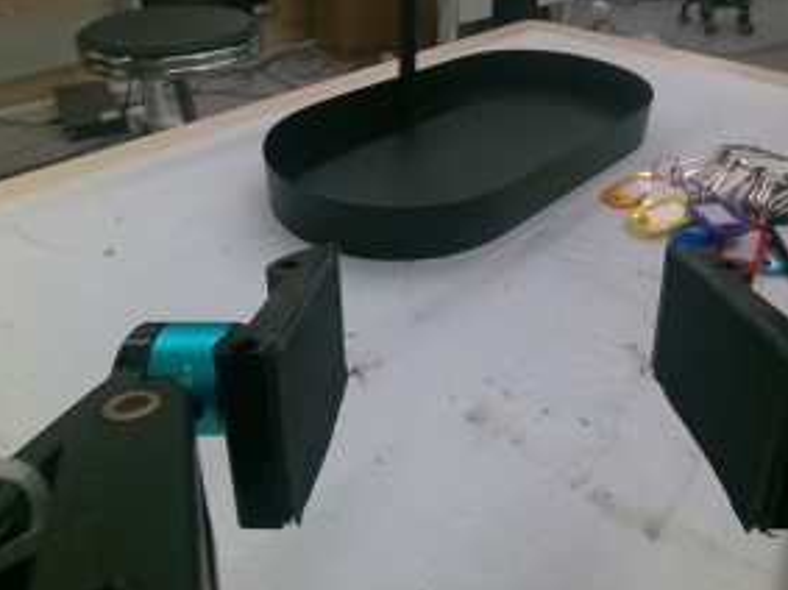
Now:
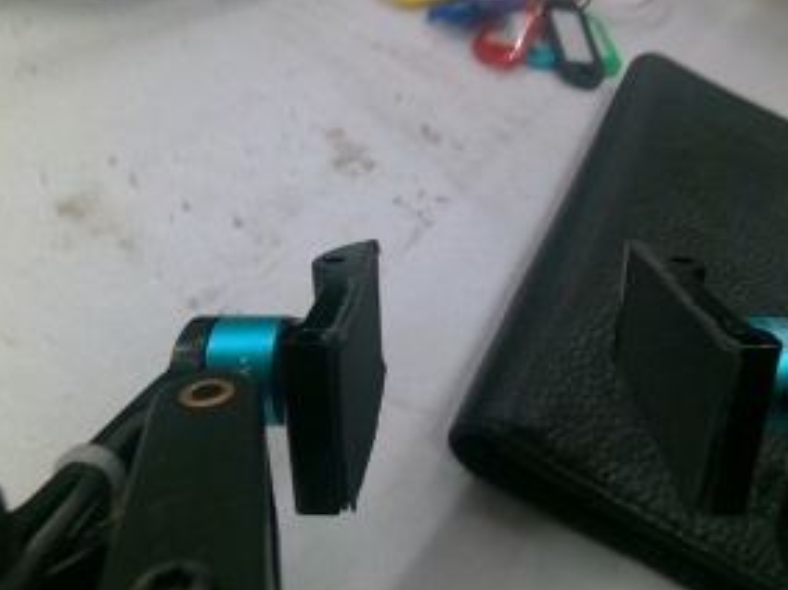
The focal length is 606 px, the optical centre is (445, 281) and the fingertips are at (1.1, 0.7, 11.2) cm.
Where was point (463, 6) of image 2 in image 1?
[699, 232]
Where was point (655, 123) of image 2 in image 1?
out of view
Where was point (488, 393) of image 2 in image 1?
out of view
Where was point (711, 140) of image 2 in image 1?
out of view
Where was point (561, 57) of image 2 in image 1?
out of view
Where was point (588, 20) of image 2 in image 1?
out of view
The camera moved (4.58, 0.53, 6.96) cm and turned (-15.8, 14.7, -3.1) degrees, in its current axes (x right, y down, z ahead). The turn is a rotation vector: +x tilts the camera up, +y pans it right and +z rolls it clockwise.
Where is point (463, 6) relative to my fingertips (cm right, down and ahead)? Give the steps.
Same point in image 1: (699, 232)
Lens distortion: small
Corrected for the turn = (699, 232) rotated by (15.8, -14.7, 3.1) degrees = (546, 75)
Disparity in x = 546 − 463 = 83 px
Pixels from centre = 546 − 445 = 101 px
Depth = (focal length × move right − pixels from centre × move ahead) ÷ disparity = (606 × 4.58 − 101 × 6.96) ÷ 83 = (2775.48 − 702.96) ÷ 83 = 2072.52 ÷ 83 = 25.0 cm
Right of the camera = (x − centre x) × depth ÷ focal length = (463 − 445) × 25.0 ÷ 606 = 0.7 cm
Down from the camera = (y − centre y) × depth ÷ focal length = (6 − 281) × 25.0 ÷ 606 = -11.3 cm
Offset = (right, down, depth) − fingertips = (0.7, -11.3, 25.0) − (1.1, 0.7, 11.2) = (-0.4, -12.0, 13.8) cm
Would closing now pinch that exact spot? no
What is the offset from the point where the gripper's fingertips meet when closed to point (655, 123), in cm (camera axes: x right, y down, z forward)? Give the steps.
Same point in image 1: out of view, so can't triangulate
Depth by eye ≈ 21.7 cm
Right of the camera = (x − centre x) × depth ÷ focal length = (655 − 445) × 21.7 ÷ 606 = 7.5 cm
Down from the camera = (y − centre y) × depth ÷ focal length = (123 − 281) × 21.7 ÷ 606 = -5.7 cm
Offset = (right, down, depth) − fingertips = (7.5, -5.7, 21.7) − (1.1, 0.7, 11.2) = (6.4, -6.4, 10.5) cm
Would closing now pinch that exact spot? no
